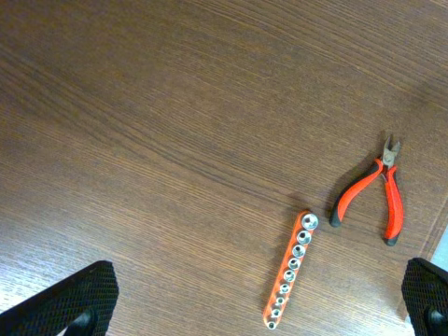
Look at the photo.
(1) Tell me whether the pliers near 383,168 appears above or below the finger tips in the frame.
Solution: above
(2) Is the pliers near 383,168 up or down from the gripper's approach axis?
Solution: down
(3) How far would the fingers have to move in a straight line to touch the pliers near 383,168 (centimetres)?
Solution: 25.5 cm
